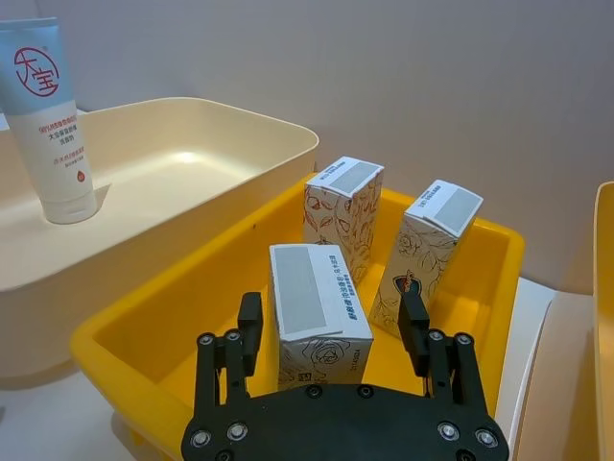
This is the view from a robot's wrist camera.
* **point (x=143, y=167) camera range (cm):** 48.0
* **depth margin the small yellow bin at (x=145, y=322) over point (x=419, y=351) (cm):** 5.7
* **range to point (x=187, y=15) (cm):** 45.5
* **depth to point (x=554, y=428) (cm):** 15.2
